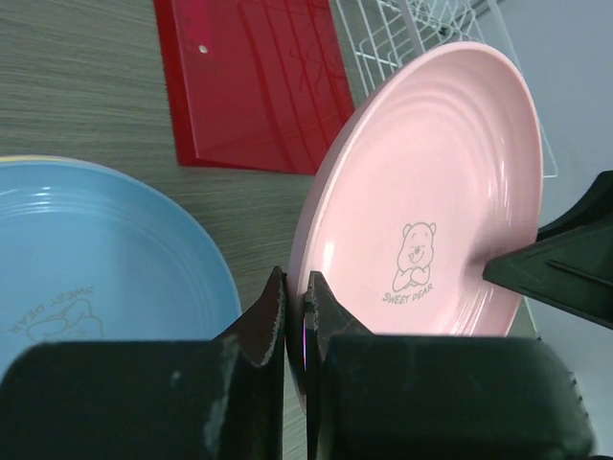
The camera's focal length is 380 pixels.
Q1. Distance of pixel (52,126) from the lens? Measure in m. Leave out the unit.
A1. 0.255

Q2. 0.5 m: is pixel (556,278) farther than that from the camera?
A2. no

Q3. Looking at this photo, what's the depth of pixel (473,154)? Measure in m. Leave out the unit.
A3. 0.205

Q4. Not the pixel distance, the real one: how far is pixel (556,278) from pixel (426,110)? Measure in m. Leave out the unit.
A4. 0.134

